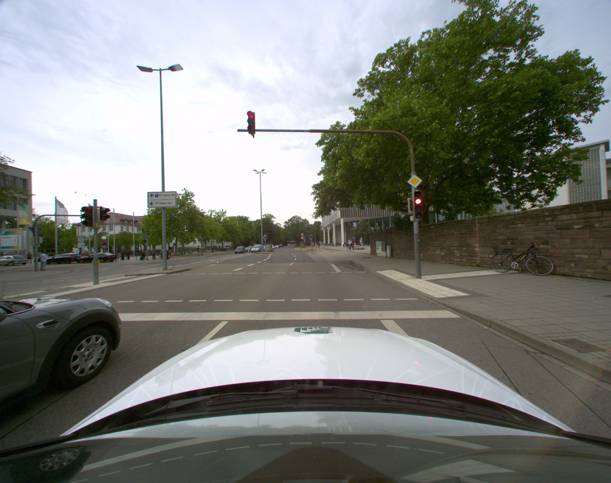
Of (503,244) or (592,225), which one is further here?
(503,244)

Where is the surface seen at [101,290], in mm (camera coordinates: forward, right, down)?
(7895, -7197, 1714)

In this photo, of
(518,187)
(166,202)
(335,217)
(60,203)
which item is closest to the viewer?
(166,202)

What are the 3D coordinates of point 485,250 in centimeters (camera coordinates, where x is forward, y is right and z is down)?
(1017, 781, 47)

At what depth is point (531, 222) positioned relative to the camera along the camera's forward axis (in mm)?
8254

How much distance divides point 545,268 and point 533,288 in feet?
9.00

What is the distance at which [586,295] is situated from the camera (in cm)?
510

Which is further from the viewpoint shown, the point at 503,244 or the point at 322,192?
the point at 322,192

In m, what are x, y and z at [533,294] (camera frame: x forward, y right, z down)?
(5.47, 5.36, 1.29)

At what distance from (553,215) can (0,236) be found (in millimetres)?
78112

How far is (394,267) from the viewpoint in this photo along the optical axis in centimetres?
1267

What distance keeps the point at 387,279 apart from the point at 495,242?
4.87m

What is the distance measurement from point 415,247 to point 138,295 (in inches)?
598

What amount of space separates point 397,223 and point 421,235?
8.19 ft

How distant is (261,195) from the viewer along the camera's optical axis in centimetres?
4017

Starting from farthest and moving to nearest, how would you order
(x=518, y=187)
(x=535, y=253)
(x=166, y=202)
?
(x=518, y=187) → (x=166, y=202) → (x=535, y=253)

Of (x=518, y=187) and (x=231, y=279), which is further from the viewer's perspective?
(x=518, y=187)

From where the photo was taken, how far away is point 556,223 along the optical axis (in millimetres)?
7500

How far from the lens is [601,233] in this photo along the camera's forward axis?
21.1ft

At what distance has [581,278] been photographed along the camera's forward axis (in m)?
6.68

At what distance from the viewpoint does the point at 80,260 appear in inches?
1297

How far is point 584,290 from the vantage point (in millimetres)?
5557

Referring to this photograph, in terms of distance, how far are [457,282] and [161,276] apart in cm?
1305
